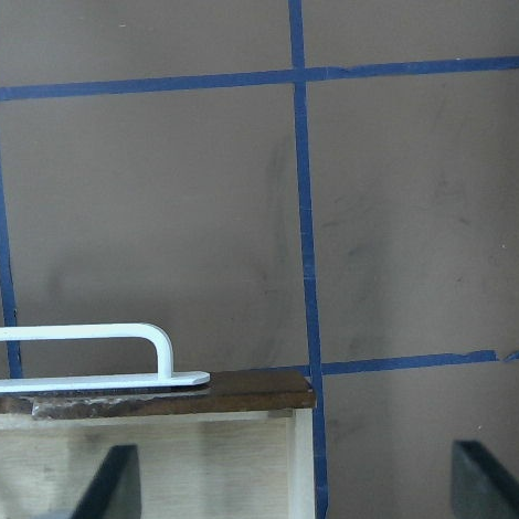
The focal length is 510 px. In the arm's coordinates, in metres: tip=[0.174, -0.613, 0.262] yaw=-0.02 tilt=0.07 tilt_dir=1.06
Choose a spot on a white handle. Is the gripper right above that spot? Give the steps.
White handle: at (148, 331)
Going straight down, the gripper lands at: (258, 325)
Offset right in the image ≈ -0.066 m
Offset up in the image ≈ 0.019 m
Image right, in the arm's axes = (cos(yaw), sin(yaw)) = (cos(-0.02), sin(-0.02)) = (1.000, -0.020)
Image up, in the arm's axes = (-sin(yaw), cos(yaw)) = (0.020, 1.000)
Move = offset right × image right + offset up × image up = -0.066 × (1.000, -0.020) + 0.019 × (0.020, 1.000) = (-0.066, 0.020) m
Goal = tip + move = (0.174, -0.613) + (-0.066, 0.020) = (0.108, -0.593) m
Distance to move = √((-0.066)² + 0.020²) = 0.069 m
Lined up (within 0.02 m)? 0.069 ≥ 0.02, so no
